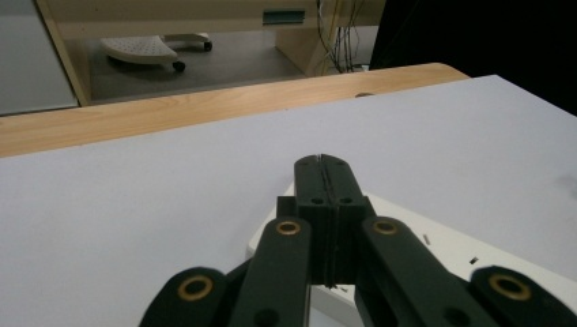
**Could you tell me how far apart pixel (422, 252) and pixel (166, 42) really are? (in cm)**
210.8 centimeters

**Pixel (23, 256) is less than 12 centimeters from camera, true?**
Nope

**Distance, pixel (557, 175) to pixel (525, 226)? (in cm)**
11.0 centimeters

